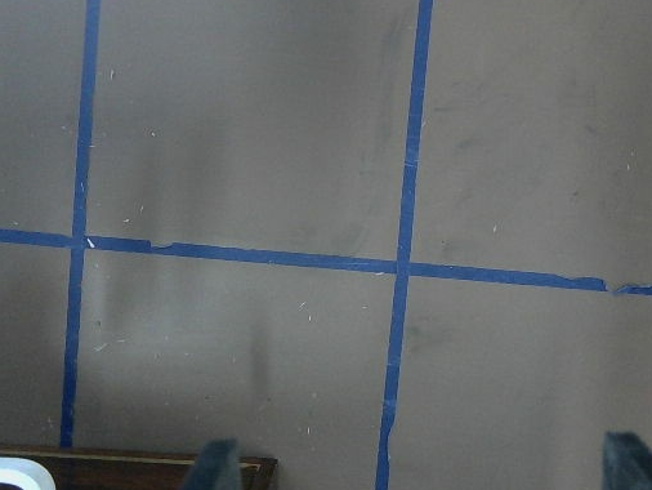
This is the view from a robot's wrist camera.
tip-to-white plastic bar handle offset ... 0.204 meters to the left, then 0.095 meters down, then 0.159 meters forward
